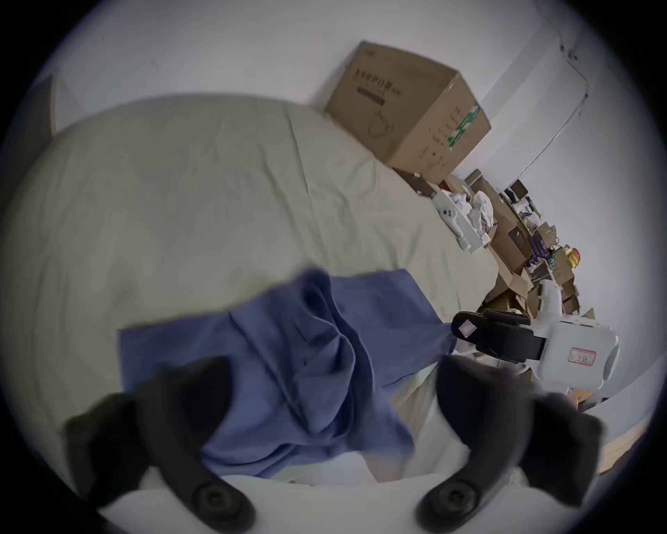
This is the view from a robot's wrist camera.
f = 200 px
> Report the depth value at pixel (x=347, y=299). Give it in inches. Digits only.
10.3
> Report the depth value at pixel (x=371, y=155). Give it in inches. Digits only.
26.4
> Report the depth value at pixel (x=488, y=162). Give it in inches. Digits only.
71.7
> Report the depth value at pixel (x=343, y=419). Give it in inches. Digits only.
6.5
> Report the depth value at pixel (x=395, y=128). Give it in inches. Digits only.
24.2
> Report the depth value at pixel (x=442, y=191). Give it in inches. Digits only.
27.2
